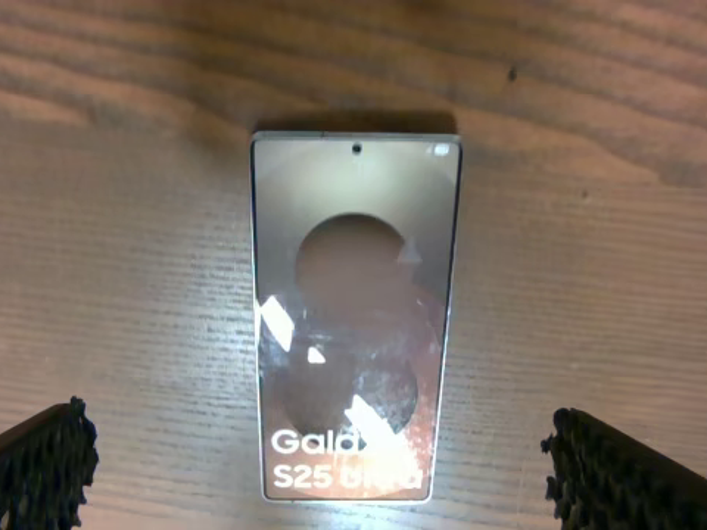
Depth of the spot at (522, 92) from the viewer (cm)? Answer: Around 18.2cm.
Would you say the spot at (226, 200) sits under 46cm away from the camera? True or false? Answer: true
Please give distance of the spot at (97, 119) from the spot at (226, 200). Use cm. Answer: Close to 5.5cm.
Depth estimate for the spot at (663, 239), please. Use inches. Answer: I'd say 8.0in.
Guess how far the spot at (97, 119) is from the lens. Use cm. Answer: About 17.3cm.
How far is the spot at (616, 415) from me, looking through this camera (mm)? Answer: The camera is 228mm from the spot at (616, 415).
